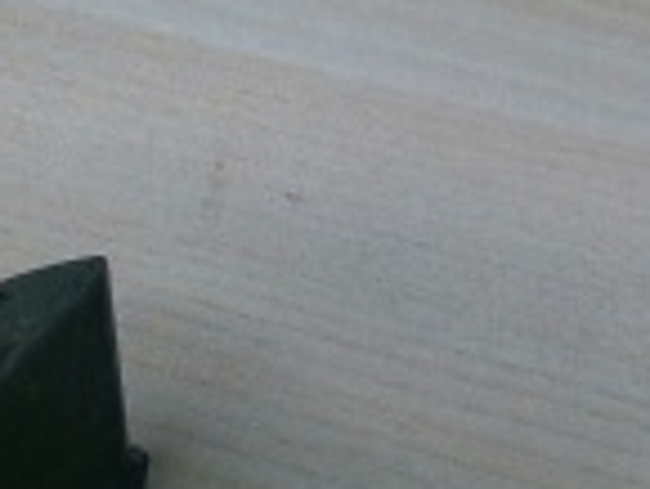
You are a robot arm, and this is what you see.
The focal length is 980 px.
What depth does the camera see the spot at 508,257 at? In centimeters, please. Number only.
11.0
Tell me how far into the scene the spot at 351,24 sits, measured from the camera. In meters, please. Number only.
0.128
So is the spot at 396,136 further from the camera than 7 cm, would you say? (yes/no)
yes
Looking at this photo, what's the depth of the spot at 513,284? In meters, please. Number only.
0.108
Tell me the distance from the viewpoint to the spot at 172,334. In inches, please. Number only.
4.3
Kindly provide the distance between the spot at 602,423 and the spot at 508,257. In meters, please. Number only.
0.022
